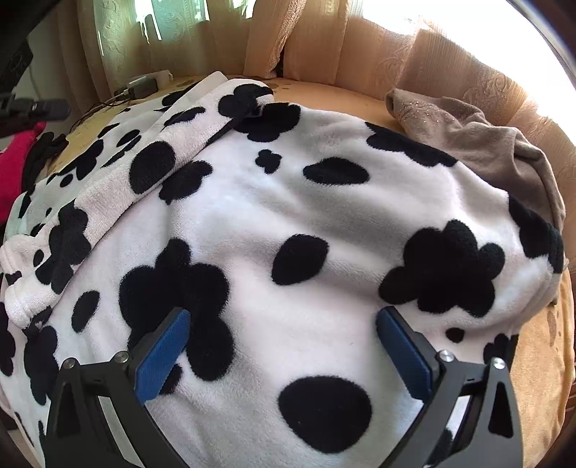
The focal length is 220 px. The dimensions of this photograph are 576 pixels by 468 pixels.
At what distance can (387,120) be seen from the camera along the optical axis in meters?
0.25

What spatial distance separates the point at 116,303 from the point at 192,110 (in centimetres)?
16.8

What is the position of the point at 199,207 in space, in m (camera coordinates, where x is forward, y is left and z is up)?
(0.130, 0.052, 0.023)

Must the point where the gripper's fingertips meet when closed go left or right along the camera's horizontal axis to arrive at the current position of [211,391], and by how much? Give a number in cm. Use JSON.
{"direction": "left", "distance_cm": 3.4}

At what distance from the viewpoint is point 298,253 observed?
0.374 ft

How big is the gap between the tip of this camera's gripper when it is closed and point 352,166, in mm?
97

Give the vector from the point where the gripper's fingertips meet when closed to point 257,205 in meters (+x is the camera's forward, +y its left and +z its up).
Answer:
(0.003, 0.016, 0.060)

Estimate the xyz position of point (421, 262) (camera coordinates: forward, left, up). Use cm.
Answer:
(9.8, -7.1, -0.9)

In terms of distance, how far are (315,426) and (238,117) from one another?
238 mm

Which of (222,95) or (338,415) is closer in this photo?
(338,415)

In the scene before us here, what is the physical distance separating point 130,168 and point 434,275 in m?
0.21

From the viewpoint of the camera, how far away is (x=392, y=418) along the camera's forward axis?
7.1cm

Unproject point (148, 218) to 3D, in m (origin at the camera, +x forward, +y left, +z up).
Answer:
(0.135, 0.096, 0.018)

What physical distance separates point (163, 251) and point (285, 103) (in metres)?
0.18

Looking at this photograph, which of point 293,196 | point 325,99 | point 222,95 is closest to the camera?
point 293,196

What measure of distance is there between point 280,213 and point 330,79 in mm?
341

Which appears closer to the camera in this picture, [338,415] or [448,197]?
[338,415]

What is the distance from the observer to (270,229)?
12.1 cm

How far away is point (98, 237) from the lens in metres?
0.12

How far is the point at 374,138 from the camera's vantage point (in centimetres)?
13.3

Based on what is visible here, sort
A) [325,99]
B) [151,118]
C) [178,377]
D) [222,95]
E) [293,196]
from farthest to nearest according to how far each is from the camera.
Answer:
[325,99] > [151,118] > [222,95] > [293,196] > [178,377]

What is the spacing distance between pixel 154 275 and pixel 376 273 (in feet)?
0.41

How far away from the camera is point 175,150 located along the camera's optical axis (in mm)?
147

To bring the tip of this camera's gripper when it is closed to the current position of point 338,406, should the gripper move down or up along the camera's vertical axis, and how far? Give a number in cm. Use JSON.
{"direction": "down", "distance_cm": 3.6}

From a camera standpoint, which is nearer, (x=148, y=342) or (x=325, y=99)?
(x=148, y=342)

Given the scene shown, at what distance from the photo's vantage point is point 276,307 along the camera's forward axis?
10.2 cm

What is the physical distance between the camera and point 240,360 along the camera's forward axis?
3.50 inches
